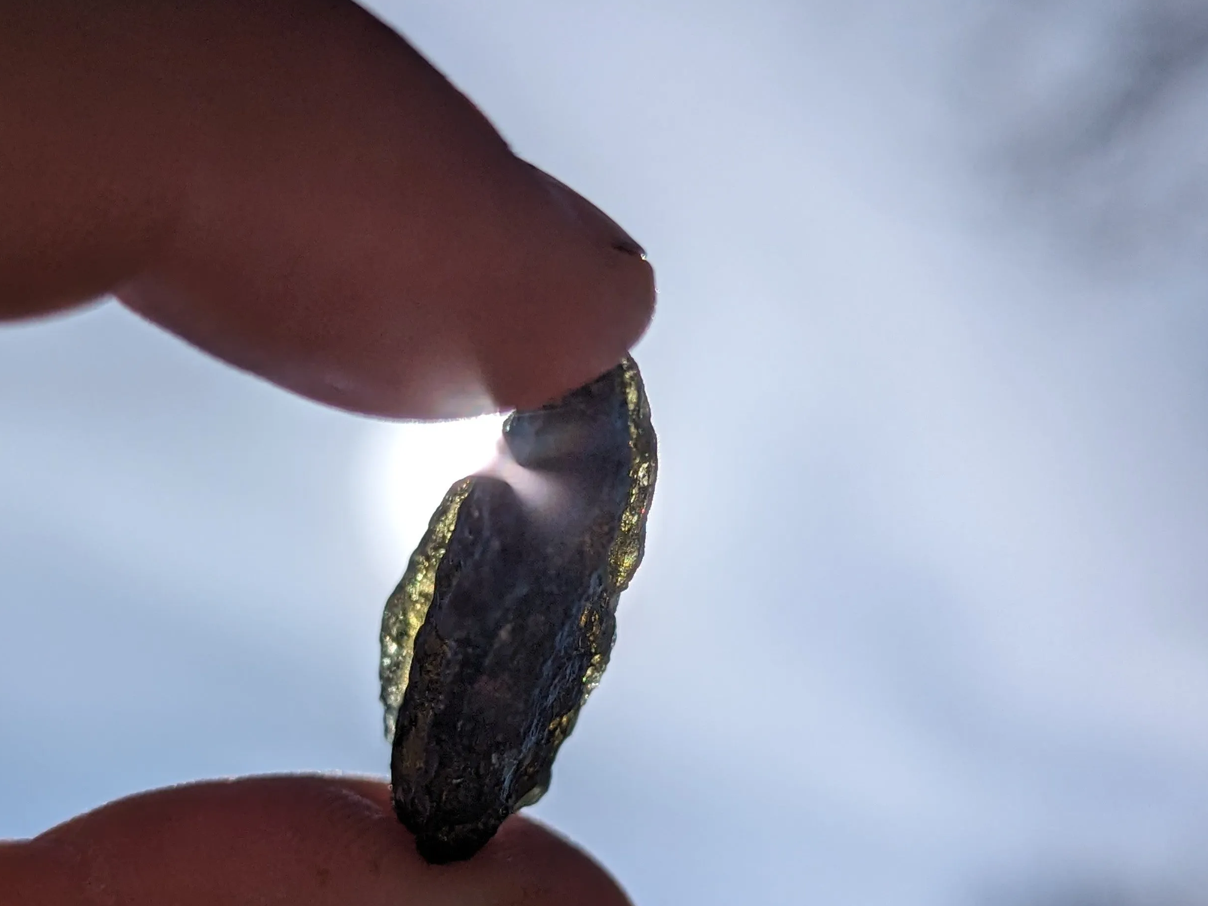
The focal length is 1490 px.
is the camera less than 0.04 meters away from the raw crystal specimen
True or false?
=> false
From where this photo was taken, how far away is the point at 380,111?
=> around 0.077 meters
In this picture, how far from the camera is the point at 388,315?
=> around 0.081 meters
